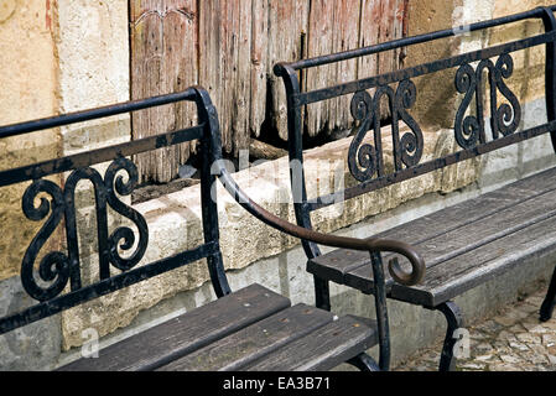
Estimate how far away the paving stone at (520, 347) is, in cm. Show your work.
Edge pixels: (509, 345), (528, 348)
Real span ≈ 8.1 cm
Span in the image = √((528 - 509)² + (348 - 345)²) = 19 px
Focal length ≈ 960 px
Distance = focal length × real span / span in the image = 960 × 8.1 / 19 = 409.3 cm
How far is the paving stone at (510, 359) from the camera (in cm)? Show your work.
Edge pixels: (501, 359), (518, 359)
Real span ≈ 7.0 cm
Span in the image = 518 - 501 = 17 px
Distance = focal length × real span / span in the image = 960 × 7.0 / 17 = 395.3 cm
